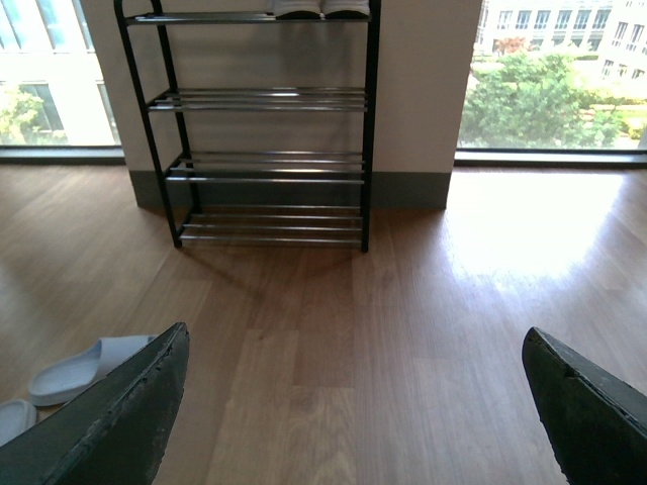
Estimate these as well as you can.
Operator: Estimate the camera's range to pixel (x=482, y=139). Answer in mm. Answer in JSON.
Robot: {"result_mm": 1520}
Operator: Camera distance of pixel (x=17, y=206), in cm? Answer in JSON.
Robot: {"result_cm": 122.9}
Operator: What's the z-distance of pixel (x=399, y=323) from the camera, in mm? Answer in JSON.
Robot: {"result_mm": 815}
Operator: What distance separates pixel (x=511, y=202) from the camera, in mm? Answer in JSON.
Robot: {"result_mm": 1271}
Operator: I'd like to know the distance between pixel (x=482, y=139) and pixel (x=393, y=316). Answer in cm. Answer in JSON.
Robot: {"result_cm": 99.4}
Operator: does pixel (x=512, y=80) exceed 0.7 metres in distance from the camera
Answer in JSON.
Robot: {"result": true}
